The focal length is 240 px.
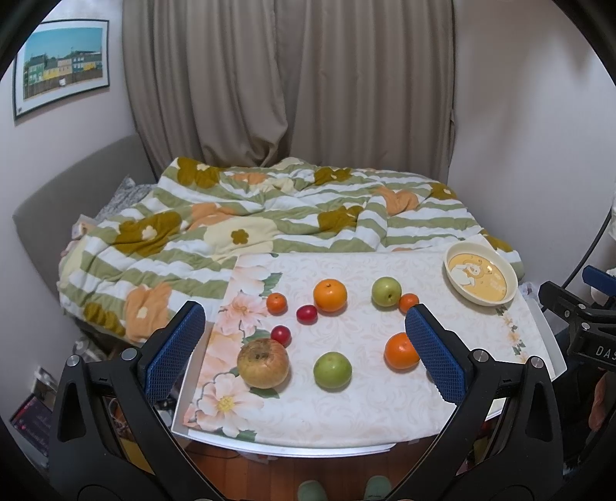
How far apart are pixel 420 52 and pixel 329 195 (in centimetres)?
115.0

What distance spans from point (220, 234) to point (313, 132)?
950mm

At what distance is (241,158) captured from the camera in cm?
141.9

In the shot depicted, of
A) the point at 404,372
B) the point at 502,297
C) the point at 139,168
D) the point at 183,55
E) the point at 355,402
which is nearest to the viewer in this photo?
the point at 355,402

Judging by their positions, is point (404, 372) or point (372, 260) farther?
point (372, 260)

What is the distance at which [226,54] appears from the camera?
103.6 cm

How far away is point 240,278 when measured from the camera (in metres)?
0.470

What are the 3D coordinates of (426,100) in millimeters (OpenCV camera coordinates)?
(785, -887, 1230)

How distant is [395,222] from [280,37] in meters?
1.243

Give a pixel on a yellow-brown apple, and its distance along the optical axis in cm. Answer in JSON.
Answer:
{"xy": [263, 362], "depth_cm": 26.6}

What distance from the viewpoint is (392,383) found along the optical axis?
284mm

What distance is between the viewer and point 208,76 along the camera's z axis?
1.100 m

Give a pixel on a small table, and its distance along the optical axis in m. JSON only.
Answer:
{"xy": [347, 428], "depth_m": 0.233}

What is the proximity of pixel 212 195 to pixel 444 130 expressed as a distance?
4.773 ft

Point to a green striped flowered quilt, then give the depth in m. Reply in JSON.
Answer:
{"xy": [277, 223], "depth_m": 0.907}

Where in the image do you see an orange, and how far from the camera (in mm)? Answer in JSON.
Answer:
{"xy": [401, 351], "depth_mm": 289}

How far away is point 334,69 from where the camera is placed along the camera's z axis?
1.177 metres

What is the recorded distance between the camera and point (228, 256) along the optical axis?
0.815 metres

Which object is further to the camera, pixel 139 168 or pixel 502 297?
pixel 139 168

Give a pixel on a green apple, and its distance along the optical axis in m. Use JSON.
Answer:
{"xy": [332, 370], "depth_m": 0.272}

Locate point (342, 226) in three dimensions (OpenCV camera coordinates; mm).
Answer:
(136, -35, 892)

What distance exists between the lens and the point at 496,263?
44.5 cm
